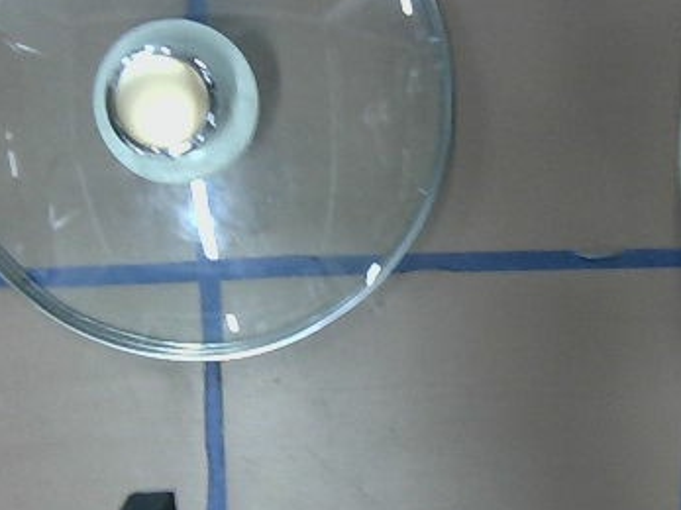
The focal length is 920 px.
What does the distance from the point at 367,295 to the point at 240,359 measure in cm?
7.0

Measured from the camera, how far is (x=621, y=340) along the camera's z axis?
1.437ft

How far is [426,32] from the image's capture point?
0.419m

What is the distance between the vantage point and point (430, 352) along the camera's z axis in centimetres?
44.2

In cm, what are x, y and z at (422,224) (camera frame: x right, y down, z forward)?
(3.9, -1.4, 43.1)

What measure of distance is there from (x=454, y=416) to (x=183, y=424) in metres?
0.133

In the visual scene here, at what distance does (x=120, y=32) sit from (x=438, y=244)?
17.4 centimetres

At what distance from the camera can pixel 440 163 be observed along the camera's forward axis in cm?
42.5

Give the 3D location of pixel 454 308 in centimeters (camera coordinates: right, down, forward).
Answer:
(5.5, 2.6, 43.9)

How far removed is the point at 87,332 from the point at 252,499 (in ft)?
0.378

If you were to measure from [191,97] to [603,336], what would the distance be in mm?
224

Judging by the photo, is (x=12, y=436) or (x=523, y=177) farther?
(x=12, y=436)

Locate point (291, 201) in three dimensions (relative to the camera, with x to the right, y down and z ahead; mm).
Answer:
(-23, -25, 433)

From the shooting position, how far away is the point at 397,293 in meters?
0.439

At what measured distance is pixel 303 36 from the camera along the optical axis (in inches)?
16.59

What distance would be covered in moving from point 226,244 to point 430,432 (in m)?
0.135

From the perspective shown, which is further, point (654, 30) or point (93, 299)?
point (93, 299)

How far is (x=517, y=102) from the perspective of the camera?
422 millimetres

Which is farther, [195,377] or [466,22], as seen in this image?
[195,377]

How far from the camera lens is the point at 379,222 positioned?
43.3 centimetres

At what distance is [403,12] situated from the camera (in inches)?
16.46
